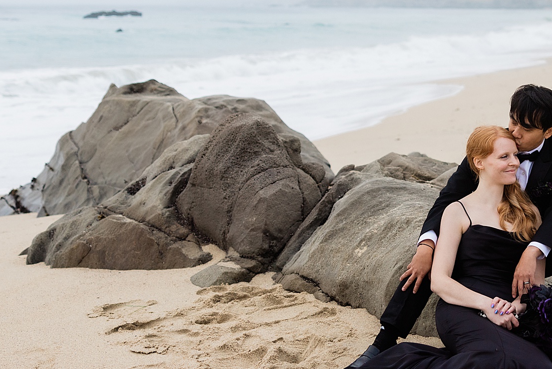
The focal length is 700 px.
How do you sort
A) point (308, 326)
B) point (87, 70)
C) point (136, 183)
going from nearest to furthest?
point (308, 326) → point (136, 183) → point (87, 70)

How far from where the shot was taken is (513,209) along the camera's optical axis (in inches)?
143

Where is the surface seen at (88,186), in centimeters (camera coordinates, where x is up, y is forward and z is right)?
(0, 853, -207)

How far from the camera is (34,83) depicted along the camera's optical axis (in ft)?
67.1

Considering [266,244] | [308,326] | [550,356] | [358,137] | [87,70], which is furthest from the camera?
[87,70]

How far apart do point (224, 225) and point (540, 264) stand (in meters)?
3.02

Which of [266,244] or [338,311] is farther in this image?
[266,244]

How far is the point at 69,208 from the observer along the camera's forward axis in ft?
28.1

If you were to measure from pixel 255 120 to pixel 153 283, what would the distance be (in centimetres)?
152

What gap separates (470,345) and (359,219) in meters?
1.82

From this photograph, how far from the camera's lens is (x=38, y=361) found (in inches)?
172

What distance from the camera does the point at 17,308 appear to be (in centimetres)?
536

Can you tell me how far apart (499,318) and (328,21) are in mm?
62270

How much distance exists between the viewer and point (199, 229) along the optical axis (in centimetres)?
603

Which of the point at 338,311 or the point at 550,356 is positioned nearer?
the point at 550,356

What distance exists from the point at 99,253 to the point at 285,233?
151 centimetres

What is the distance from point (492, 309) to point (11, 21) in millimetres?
59820

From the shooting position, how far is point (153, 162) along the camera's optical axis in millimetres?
7683

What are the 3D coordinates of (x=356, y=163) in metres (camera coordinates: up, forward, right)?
(0.30, 10.11, 1.18)

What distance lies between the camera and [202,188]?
597 centimetres

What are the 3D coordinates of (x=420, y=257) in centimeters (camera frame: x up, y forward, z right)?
(-39, 367, 77)

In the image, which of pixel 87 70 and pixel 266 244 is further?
pixel 87 70

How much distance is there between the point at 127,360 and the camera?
4.25 meters
